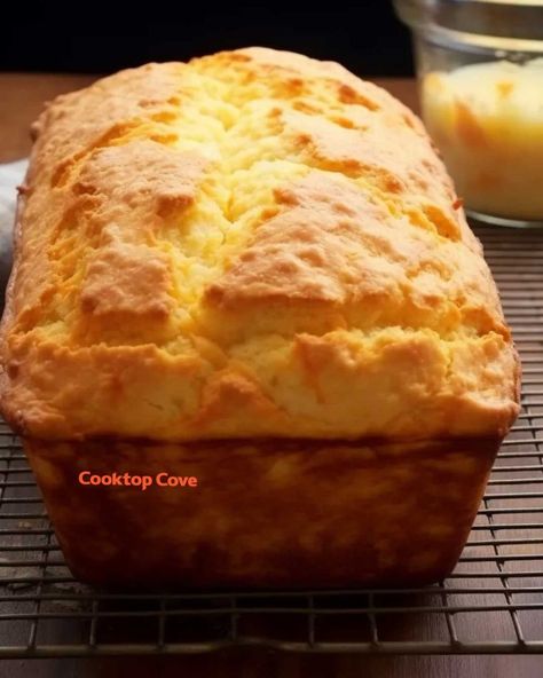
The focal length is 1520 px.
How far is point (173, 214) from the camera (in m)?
0.389
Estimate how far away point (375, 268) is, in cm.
37.1
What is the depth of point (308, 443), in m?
0.352
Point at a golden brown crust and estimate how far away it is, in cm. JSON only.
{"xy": [266, 511], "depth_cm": 36.3}
